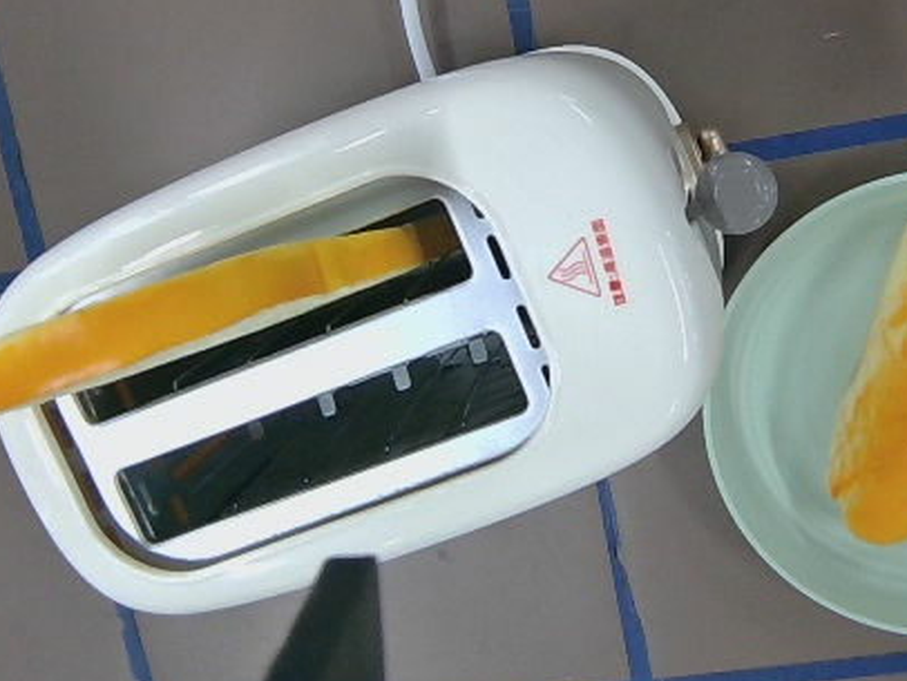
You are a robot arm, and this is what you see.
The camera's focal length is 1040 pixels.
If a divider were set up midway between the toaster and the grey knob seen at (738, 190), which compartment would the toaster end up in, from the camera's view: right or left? left
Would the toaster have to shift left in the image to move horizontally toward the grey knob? no
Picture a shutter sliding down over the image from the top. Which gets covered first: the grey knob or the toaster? the grey knob
